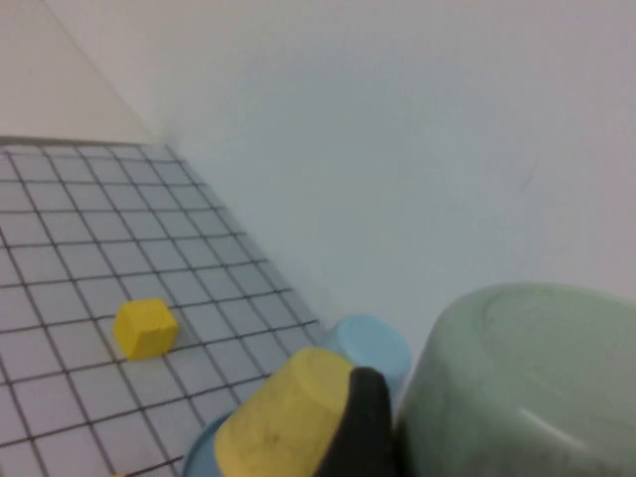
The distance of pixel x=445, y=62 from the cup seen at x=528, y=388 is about 43.0 cm.
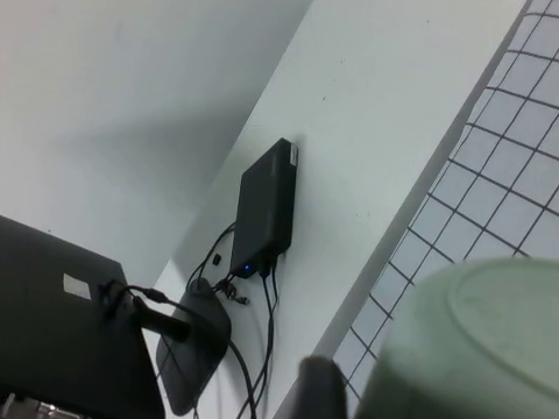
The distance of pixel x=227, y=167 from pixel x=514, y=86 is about 67.0 cm.
